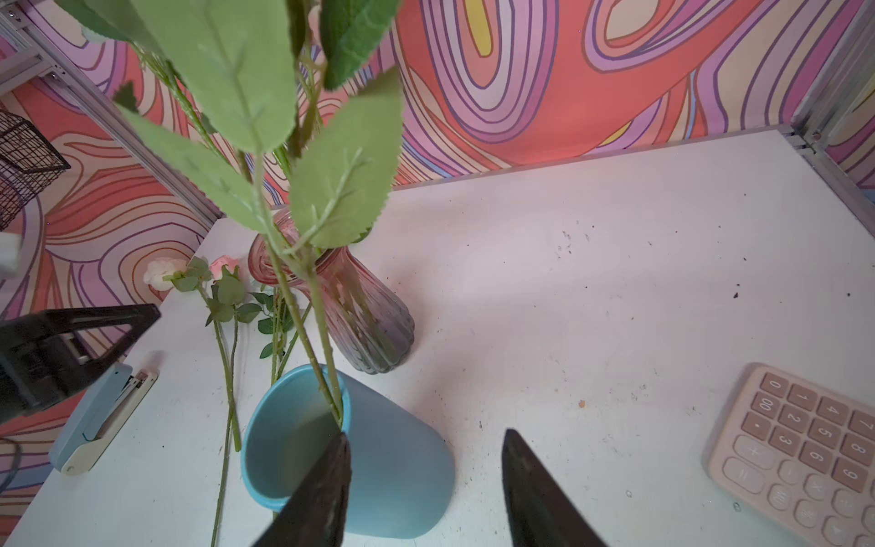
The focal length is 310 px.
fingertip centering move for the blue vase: 1.5 cm left, 12.0 cm down
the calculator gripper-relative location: 28.8 cm right, 15.6 cm down, 10.0 cm forward
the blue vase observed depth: 21.8 cm
